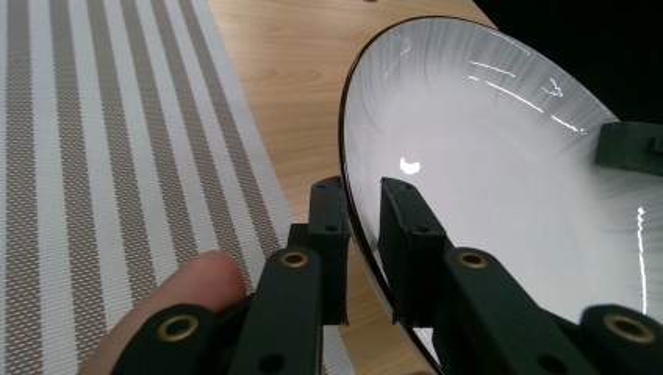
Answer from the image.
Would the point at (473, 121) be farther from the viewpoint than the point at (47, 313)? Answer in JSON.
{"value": true}

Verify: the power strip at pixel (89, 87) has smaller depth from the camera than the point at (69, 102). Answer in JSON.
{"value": null}

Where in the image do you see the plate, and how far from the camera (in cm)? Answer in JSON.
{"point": [501, 172], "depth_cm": 17.8}

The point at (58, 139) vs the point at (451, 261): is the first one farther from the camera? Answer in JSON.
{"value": true}

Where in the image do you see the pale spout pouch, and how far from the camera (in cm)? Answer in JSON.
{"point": null, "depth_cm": null}

